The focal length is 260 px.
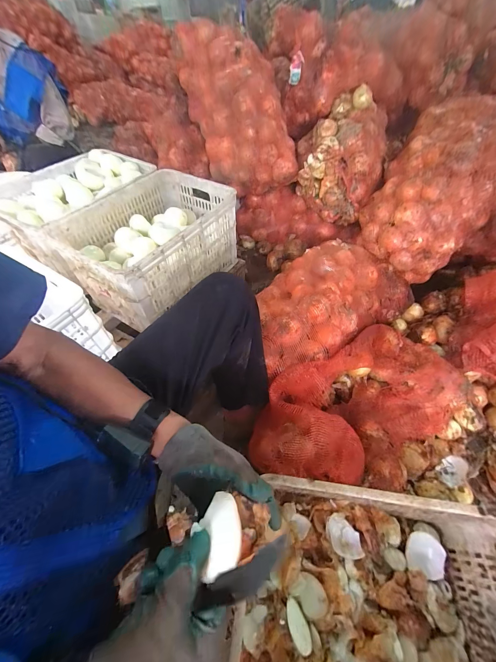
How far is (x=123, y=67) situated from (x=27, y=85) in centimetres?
115.5

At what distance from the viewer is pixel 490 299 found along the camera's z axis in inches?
32.06

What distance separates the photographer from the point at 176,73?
1059mm

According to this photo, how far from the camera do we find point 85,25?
1.748 m

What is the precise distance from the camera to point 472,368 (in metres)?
0.814

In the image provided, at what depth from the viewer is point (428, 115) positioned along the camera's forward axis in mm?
891

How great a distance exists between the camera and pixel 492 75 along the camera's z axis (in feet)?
3.751

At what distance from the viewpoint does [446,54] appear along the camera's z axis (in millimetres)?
1044

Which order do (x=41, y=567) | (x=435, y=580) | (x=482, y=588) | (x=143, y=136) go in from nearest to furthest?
(x=41, y=567)
(x=482, y=588)
(x=435, y=580)
(x=143, y=136)

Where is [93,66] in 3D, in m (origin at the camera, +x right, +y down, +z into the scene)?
(-1.117, -1.914, 1.860)

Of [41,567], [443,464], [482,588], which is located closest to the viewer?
[41,567]

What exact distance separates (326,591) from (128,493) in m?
0.457

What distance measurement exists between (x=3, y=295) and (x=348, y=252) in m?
0.914

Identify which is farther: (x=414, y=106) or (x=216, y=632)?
(x=414, y=106)

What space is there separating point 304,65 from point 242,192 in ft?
1.527

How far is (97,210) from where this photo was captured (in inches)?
31.62

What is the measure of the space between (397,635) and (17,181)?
5.413 ft

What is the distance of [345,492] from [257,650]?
32.1 centimetres

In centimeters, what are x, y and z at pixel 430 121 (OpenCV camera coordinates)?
(63.1, -72.5, 88.8)

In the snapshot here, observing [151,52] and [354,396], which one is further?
[151,52]

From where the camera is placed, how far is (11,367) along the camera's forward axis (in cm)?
31.5

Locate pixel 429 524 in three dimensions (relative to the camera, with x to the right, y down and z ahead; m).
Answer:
(0.474, 0.507, 0.672)

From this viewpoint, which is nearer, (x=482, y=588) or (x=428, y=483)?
(x=482, y=588)
